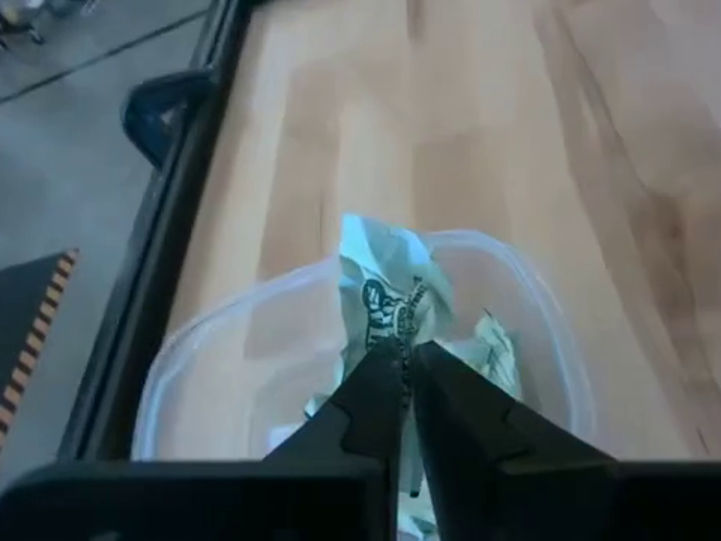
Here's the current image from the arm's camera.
Please determine how far apart the point at (35, 65) and the point at (239, 116) are. Give it in m.

3.81 m

For this image, determine the depth of the point at (241, 346). Give it in m.

0.24 m

Is the point at (220, 426) nearer the camera than the point at (57, 66) is? (Y/N)

Y

How far away from the viewer does the point at (57, 404) sit, in m?

1.54 m

Please compare the point at (35, 65) and the point at (239, 116) and say which is nearer to the camera.

the point at (239, 116)

